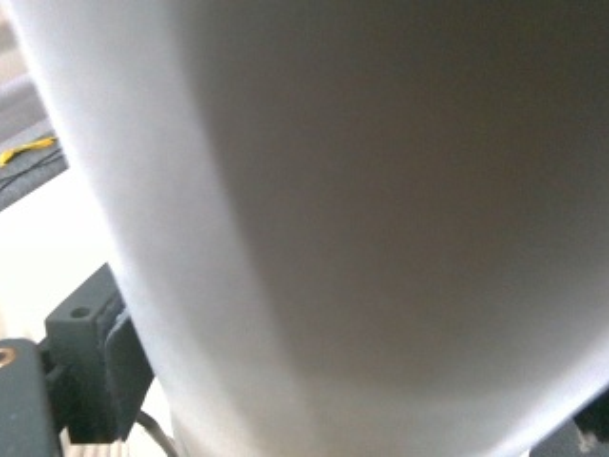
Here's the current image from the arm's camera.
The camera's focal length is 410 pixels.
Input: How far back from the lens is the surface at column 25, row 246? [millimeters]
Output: The camera is 454 millimeters from the surface at column 25, row 246.
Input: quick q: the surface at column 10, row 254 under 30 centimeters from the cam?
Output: no
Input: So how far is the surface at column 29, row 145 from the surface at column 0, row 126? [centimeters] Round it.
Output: Approximately 11 centimeters.
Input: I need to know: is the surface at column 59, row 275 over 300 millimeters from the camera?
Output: yes
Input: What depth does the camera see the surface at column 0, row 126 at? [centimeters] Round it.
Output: 154 centimeters from the camera.
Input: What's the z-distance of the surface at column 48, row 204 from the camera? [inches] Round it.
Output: It's about 20 inches away.
